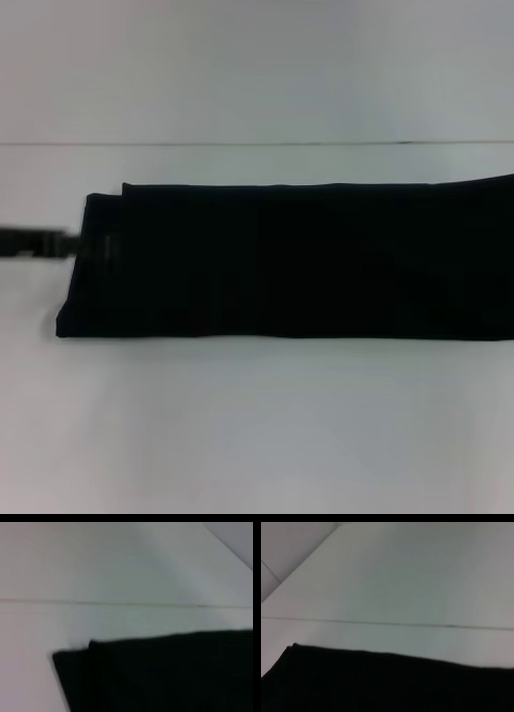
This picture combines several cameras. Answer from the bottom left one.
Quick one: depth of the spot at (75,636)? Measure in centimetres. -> I'd estimate 32.0 centimetres.
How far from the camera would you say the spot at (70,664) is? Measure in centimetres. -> I'd say 28.3 centimetres.
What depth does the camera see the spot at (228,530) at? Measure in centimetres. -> It's roughly 97.9 centimetres from the lens.
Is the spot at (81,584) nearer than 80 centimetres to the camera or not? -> Yes
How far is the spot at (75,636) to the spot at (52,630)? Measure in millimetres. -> About 31 millimetres, straight-line.
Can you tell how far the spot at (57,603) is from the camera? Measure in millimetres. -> Somewhere near 348 millimetres.
